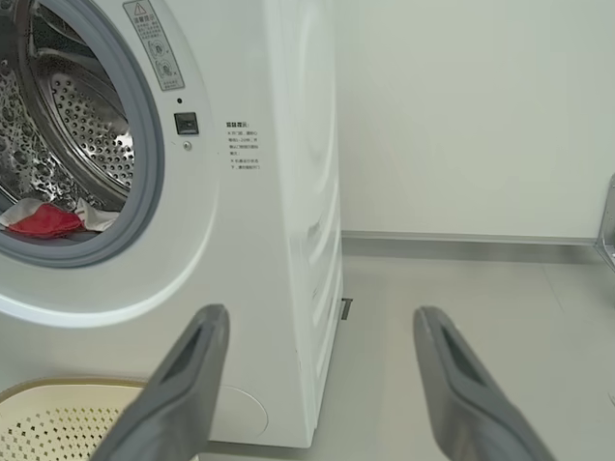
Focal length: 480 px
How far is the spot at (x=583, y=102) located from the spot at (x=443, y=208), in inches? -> About 13 inches
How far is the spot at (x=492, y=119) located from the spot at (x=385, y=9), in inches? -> About 12 inches
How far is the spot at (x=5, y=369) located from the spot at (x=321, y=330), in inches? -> About 18 inches
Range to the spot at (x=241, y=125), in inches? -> About 19 inches
